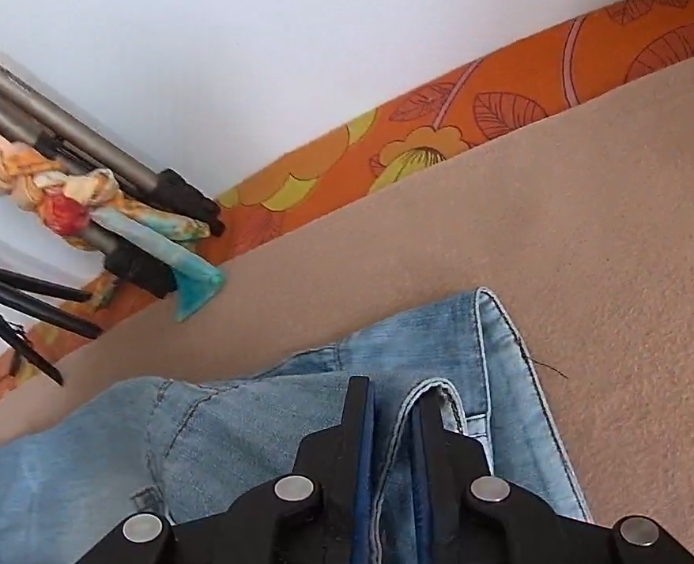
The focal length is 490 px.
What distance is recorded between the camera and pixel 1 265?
1.590 ft

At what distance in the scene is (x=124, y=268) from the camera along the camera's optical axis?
0.34m

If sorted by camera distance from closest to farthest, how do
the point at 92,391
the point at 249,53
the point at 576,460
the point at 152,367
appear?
the point at 576,460 → the point at 249,53 → the point at 152,367 → the point at 92,391

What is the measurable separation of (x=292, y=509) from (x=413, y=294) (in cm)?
18.3

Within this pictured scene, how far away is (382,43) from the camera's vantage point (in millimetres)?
297

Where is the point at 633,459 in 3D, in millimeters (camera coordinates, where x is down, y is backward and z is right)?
(69, -154, 108)

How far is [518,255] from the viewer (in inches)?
8.79

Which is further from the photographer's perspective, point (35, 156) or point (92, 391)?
point (92, 391)

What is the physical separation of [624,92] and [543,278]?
121 mm

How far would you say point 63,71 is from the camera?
288 millimetres

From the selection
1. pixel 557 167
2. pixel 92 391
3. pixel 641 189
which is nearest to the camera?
pixel 641 189

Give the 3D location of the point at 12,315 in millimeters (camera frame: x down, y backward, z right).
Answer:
(51, -591, -493)

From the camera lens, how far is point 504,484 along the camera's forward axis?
0.08 metres

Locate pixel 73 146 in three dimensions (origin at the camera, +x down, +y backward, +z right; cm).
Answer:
(-9.1, -29.0, -19.1)

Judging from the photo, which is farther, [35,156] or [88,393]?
[88,393]

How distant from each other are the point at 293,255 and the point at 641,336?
8.49 inches

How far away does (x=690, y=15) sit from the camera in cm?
21.7

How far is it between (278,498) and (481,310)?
0.500 feet

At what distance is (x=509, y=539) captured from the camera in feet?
0.21

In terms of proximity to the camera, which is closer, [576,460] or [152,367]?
[576,460]

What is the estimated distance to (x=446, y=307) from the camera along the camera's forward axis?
216 mm

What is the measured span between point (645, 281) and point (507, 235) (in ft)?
0.24
